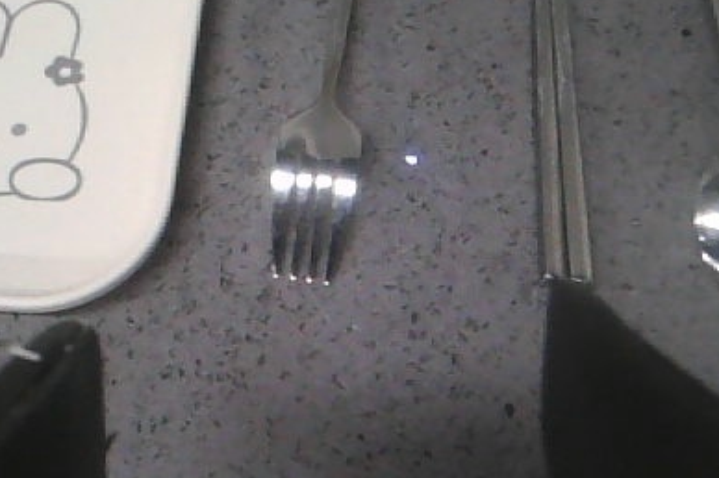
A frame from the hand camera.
distance from fingertips to the fork at pixel (319,143): 0.158 metres
